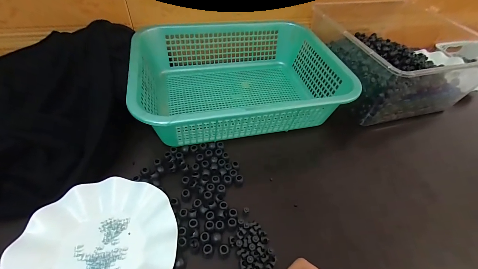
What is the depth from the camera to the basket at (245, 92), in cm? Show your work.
Edges: (126, 93), (362, 85)
Real span across the view ≈ 48.0 cm
Apparent span = √((362 - 126)² + (93 - 85)²) = 236 px
Focal length ≈ 230 px
Distance from the camera = focal length · real span / apparent span = 230 · 48.0 / 236 = 46.8 cm
